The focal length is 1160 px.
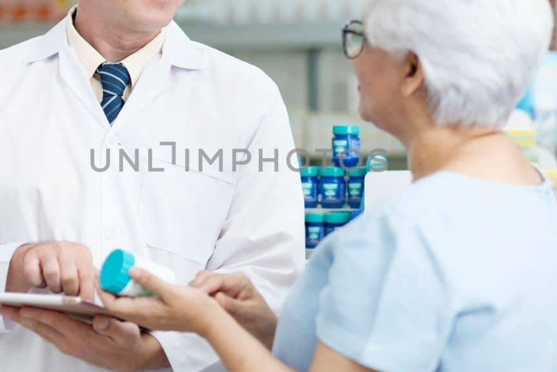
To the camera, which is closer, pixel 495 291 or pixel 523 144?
pixel 495 291

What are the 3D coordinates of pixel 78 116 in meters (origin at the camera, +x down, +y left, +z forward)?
(-0.12, 0.34, 1.97)

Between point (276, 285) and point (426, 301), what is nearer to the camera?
point (426, 301)

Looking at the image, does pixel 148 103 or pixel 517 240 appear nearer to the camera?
pixel 517 240

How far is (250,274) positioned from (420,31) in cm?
68

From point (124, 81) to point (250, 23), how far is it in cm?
266

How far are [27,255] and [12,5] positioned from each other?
3.48 metres

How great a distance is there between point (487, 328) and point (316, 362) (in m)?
0.19

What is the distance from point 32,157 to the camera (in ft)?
6.29

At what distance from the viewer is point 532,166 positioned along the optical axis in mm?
1467

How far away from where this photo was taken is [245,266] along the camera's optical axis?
190cm

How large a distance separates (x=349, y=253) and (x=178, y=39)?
886mm

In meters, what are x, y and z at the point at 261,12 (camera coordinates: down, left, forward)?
(-0.70, 0.07, 4.66)

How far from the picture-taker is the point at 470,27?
1296 mm

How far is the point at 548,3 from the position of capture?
4.49 ft

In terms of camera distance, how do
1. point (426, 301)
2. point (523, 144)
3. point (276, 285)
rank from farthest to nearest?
point (523, 144) > point (276, 285) > point (426, 301)

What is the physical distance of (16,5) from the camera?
16.3 ft

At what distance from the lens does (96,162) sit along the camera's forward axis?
1.94 meters

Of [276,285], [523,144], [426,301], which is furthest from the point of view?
[523,144]

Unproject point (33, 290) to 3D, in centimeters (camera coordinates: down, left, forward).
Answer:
(17, 40, 186)

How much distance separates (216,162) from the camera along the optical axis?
1979 millimetres

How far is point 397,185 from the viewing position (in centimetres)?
213

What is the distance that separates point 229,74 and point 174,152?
7.1 inches
